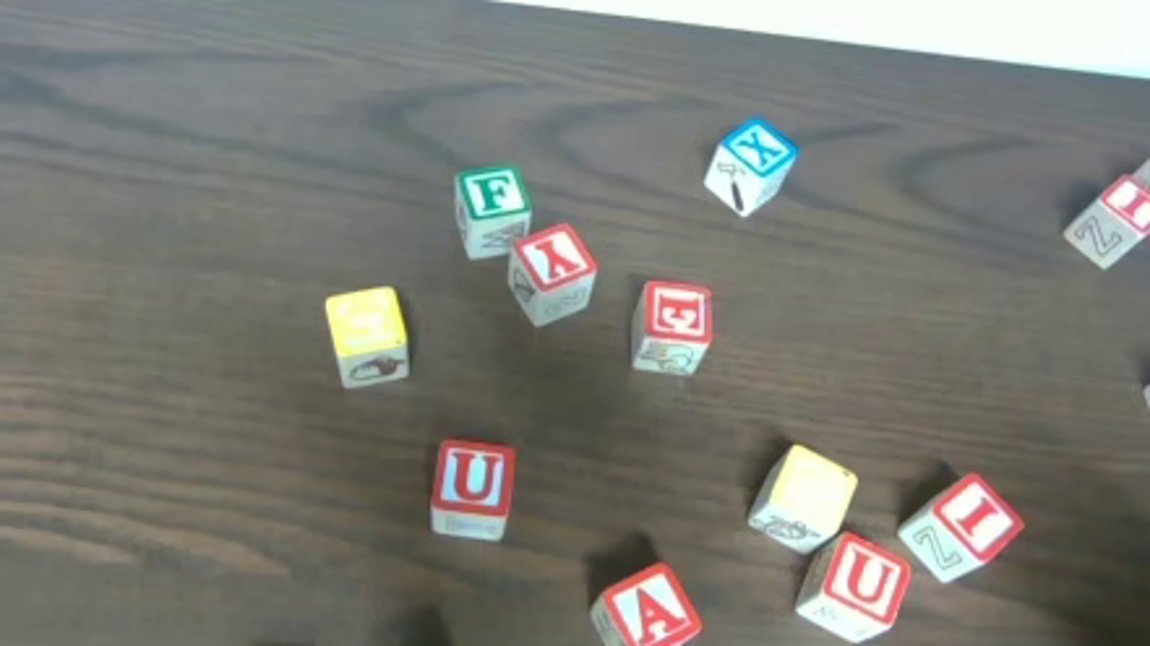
- Using the usual image convention with the origin at the top-left corner, which has a greater row index: the baseball-face cube located at [642, 613] or the plain cube located at [799, 509]?
- The baseball-face cube.
- Working left-to-right across the frame, which of the baseball-face cube located at [642, 613] and the block located at [960, 530] gets handled last, the baseball-face cube located at [642, 613] or the block located at [960, 530]?
- The block.
- If the photo were a map with north at the top, would the plain cube located at [799, 509] be north of the baseball-face cube located at [642, 613]?
- Yes.
- Suppose the block located at [960, 530] is pushed on its left side, camera view. Does it slide toward the baseball-face cube located at [642, 613]?
- No.
